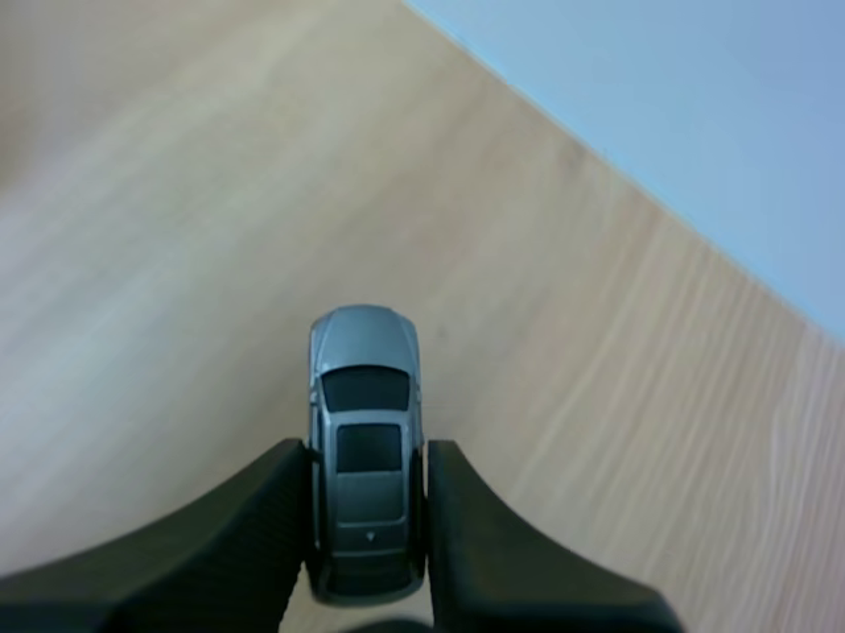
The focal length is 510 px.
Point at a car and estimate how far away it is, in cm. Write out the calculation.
Position in the image: (366, 397)
Endpoints: (366, 305), (366, 603)
Size in the image = 603 - 305 = 298 px
Real size ≈ 6.5 cm
Distance from the camera = focal length × real size / size in the image = 510 × 6.5 / 298 = 11.1 cm
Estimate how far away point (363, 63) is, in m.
0.214
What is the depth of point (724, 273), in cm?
23.1
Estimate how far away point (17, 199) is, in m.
0.160
